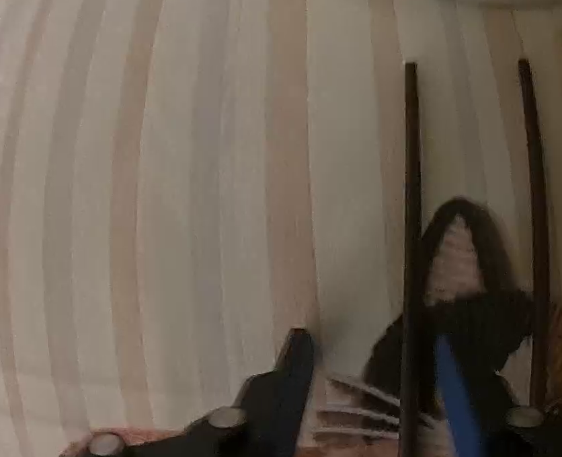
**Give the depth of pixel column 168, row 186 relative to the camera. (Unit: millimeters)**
144 mm.

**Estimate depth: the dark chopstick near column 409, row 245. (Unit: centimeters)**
12.1 cm.

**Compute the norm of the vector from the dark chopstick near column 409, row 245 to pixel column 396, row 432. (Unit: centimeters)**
5.9 cm.

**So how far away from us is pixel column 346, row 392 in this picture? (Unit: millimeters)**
120 mm.

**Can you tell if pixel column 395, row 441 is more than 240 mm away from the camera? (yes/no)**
No.

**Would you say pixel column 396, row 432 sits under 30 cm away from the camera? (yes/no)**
Yes.

